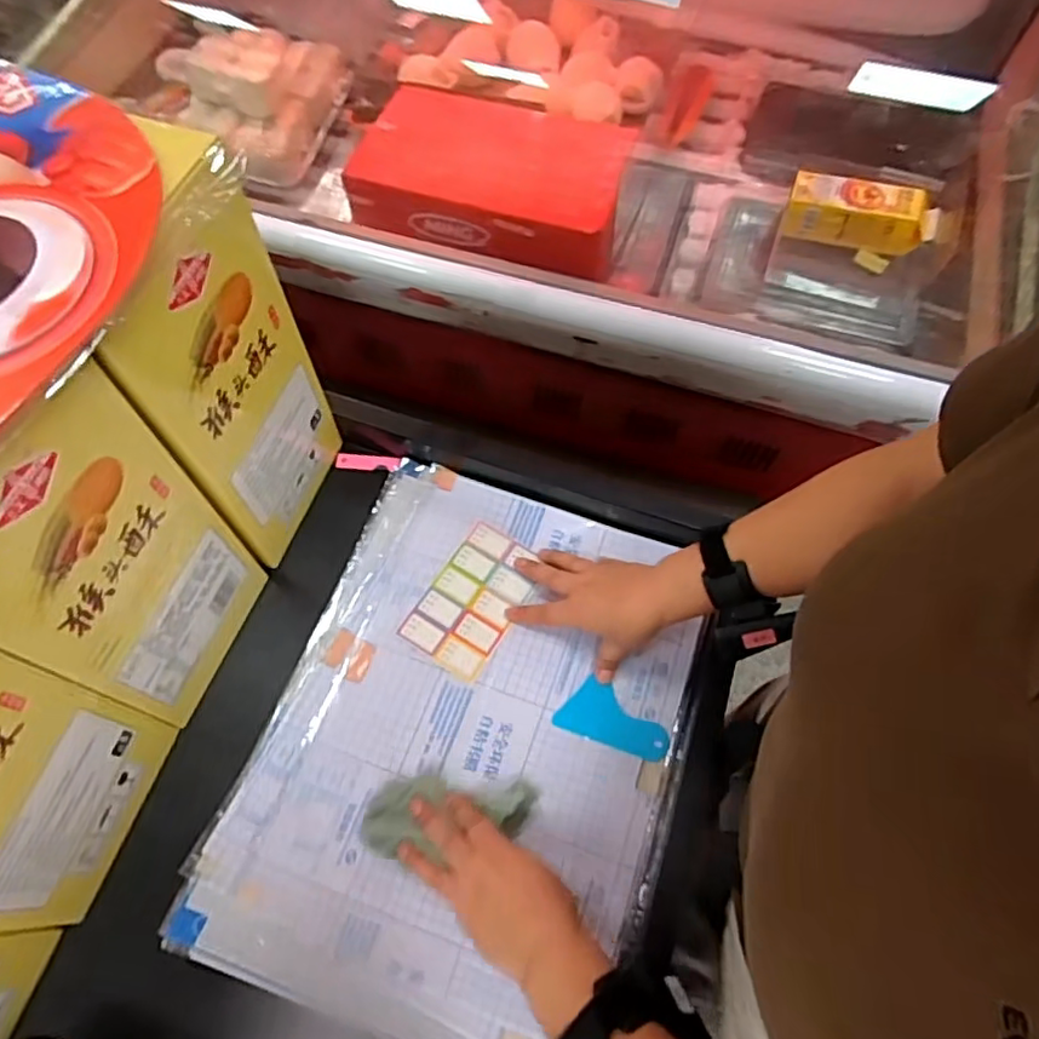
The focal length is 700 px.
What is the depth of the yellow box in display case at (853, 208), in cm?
106.0
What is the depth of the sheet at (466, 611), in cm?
68.2
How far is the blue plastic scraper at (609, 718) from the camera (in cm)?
62.7
